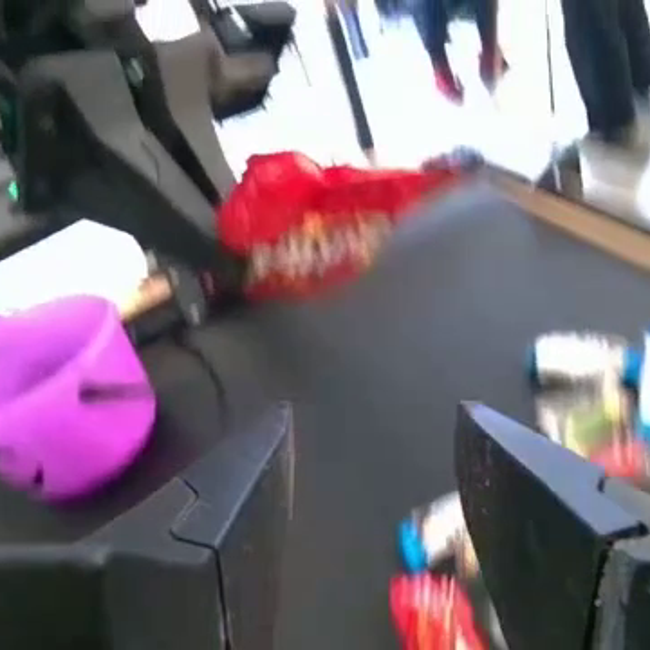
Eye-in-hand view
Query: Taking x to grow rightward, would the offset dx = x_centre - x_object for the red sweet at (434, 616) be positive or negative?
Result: negative
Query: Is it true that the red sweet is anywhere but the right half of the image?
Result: no
